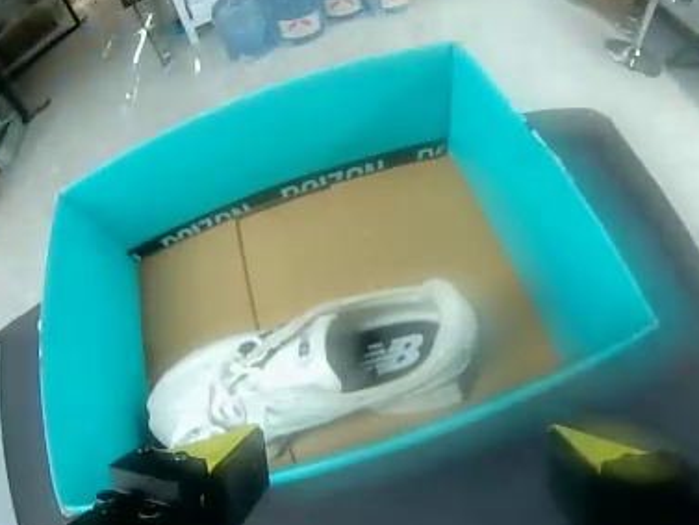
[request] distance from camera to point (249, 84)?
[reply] 1.82 m
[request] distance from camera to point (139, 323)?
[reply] 0.39 m
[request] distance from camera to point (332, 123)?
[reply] 0.36 m
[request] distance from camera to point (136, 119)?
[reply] 1.92 m
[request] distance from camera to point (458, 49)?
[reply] 0.30 m
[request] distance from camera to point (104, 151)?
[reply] 1.86 m
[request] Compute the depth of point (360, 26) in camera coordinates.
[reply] 1.92 m
